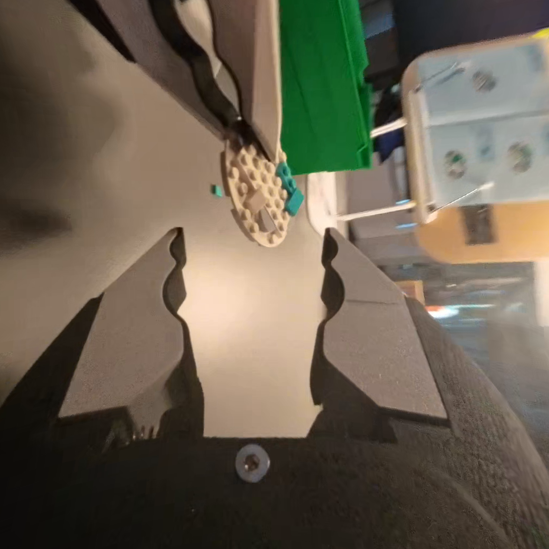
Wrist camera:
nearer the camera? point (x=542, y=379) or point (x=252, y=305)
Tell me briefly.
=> Looking at point (x=542, y=379) and point (x=252, y=305), what sits nearer the lens is point (x=252, y=305).
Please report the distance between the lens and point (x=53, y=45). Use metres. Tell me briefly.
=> In camera coordinates, point (x=53, y=45) has a depth of 0.121 meters.
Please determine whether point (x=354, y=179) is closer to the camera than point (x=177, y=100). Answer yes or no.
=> No
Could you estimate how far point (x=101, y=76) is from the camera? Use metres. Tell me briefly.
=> The distance between the lens and point (x=101, y=76) is 0.142 meters.
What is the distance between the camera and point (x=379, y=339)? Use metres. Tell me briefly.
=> The camera sees point (x=379, y=339) at a depth of 0.081 meters.
